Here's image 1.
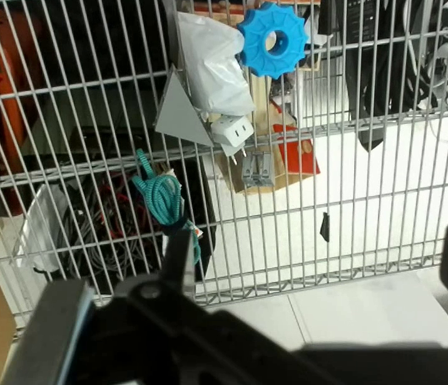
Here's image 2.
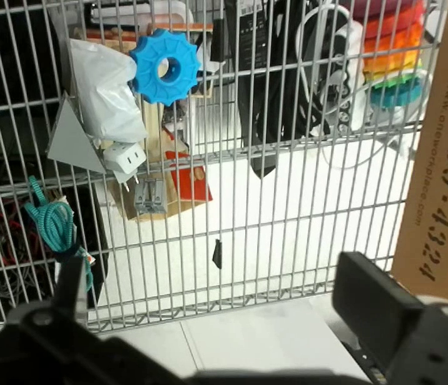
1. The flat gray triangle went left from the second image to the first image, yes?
no
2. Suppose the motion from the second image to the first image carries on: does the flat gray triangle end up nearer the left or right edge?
right
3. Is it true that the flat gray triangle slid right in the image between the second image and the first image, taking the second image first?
yes
